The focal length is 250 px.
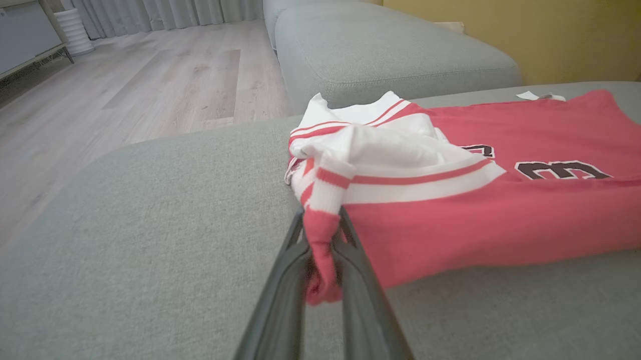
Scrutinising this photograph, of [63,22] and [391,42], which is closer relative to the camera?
[391,42]

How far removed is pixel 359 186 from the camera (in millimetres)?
112

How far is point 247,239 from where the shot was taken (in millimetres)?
186

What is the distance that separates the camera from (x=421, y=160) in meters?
0.120

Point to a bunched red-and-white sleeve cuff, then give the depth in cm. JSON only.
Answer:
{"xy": [320, 200], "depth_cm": 7.6}

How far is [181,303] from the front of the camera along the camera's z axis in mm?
154

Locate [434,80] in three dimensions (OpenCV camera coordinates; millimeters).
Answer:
(261, -252, 552)

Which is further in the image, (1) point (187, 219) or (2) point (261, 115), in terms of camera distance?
(2) point (261, 115)

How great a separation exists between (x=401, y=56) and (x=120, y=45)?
10.144 feet

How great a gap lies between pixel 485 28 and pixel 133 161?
977 mm

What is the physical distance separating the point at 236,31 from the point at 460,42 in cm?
262.0

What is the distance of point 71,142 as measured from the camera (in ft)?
3.400

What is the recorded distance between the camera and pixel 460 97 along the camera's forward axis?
0.377 meters

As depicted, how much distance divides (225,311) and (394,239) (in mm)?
112

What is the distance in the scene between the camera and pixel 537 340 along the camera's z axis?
0.425ft

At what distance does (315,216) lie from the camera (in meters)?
0.077

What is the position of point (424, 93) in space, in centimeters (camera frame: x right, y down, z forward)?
(23.7, -22.3, 55.3)

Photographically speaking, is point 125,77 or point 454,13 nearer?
point 454,13
